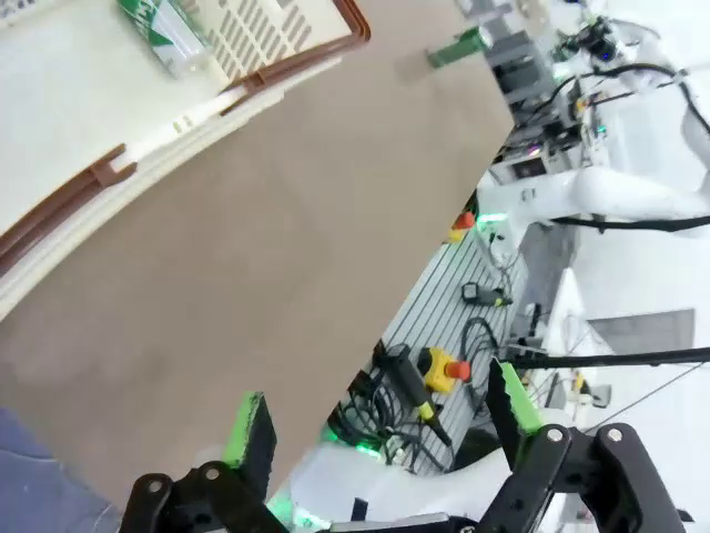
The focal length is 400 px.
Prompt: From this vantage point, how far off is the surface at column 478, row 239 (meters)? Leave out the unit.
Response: 1.047

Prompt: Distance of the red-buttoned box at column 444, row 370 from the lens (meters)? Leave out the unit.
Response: 0.803

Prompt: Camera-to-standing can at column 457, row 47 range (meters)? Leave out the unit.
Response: 0.691

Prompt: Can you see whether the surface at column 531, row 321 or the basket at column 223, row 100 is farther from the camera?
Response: surface at column 531, row 321

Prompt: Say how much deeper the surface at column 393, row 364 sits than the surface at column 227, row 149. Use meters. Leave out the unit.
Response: 0.324

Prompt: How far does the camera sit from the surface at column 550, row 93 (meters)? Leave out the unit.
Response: 2.092

